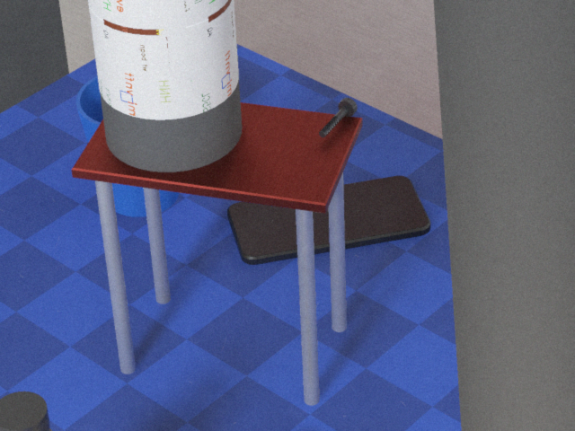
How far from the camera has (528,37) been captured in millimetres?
511

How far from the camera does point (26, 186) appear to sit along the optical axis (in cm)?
135.2

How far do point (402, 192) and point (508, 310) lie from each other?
73.2 centimetres

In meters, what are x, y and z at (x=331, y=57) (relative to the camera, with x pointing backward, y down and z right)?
(-3.124, -0.290, 0.082)

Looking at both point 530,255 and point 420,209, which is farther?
point 420,209

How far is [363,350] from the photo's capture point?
46.73 inches

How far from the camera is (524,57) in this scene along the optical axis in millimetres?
516

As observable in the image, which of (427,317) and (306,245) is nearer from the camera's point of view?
(306,245)

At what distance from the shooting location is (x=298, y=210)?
3.426ft

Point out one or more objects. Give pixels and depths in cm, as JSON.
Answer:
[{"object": "phone", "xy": [364, 221], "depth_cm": 128.8}]

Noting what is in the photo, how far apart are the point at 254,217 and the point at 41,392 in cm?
22.8

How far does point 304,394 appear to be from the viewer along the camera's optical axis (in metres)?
1.145

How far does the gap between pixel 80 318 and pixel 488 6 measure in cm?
75.8

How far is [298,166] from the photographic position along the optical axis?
1.061 m

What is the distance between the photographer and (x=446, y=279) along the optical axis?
4.079 feet

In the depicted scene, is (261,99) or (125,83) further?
(261,99)

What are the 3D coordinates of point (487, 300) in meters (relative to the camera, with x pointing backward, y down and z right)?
(-0.589, 0.029, 0.069)

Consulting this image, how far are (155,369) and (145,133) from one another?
20.7 centimetres
